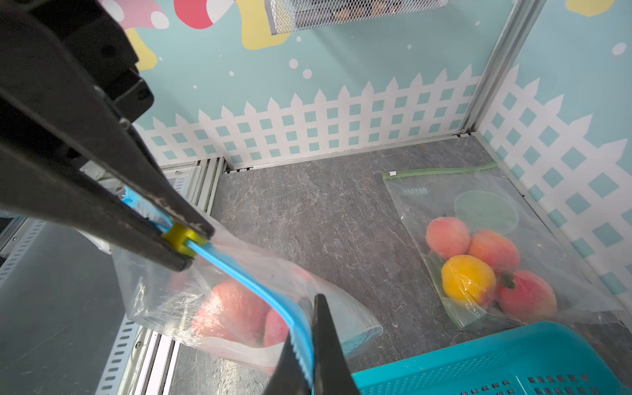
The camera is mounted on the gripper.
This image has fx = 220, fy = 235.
farther from camera: point (336, 133) or point (567, 36)?

That's point (336, 133).

Which is further off, point (162, 29) or point (296, 329)?

I'd go with point (162, 29).

What's the extra depth of point (450, 144) beyond point (557, 18)? (Unit: inches)

Roughly 7 inches farther from the camera.

Depth of point (405, 168) from the viewer? (Unit: inches)

Somewhere near 22 inches.

What's the length of the vector from point (450, 144) to point (296, 329)? (Unit: inches)

Best guess: 26 inches.

How long would a straight line from point (336, 133) to point (567, 36) be? (Unit: inches)

Roughly 18 inches.

